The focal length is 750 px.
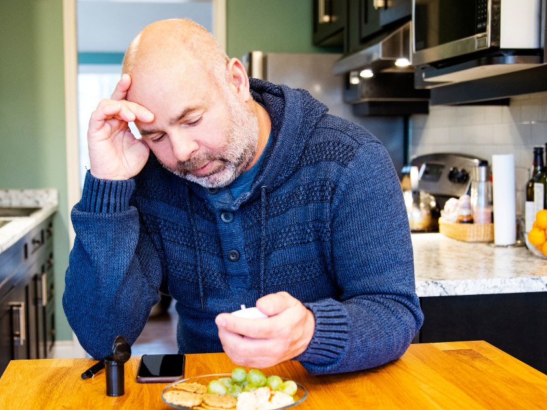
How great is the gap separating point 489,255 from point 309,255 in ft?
3.47

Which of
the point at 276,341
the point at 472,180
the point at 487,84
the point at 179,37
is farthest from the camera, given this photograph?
the point at 472,180

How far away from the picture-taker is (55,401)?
110 cm

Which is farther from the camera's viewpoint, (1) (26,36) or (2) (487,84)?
(1) (26,36)

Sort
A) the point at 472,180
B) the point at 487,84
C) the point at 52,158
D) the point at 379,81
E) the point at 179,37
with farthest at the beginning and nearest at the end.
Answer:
the point at 52,158 → the point at 379,81 → the point at 472,180 → the point at 487,84 → the point at 179,37

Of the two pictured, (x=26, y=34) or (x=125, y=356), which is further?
(x=26, y=34)

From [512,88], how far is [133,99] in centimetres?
132

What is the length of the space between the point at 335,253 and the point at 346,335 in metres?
0.28

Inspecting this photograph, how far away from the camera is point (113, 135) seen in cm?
141

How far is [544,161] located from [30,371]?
6.33 feet

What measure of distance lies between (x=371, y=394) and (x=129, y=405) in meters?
0.36

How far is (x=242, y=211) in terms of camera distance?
4.86 feet

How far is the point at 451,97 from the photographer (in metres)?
2.63

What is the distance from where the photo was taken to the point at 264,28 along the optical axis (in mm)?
4438

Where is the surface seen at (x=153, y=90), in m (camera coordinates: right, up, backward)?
(-0.21, 0.20, -1.32)

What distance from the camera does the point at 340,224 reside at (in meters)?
1.41

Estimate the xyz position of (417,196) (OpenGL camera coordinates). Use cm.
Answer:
(63, 4, -330)

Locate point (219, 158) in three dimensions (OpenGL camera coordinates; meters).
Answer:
(-0.10, 0.09, -1.39)

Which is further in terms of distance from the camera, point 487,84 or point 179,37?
point 487,84

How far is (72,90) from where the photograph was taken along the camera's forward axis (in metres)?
4.26

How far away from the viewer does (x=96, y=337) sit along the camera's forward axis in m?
1.40

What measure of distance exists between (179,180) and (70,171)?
9.63 feet

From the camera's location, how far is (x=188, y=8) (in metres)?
7.87
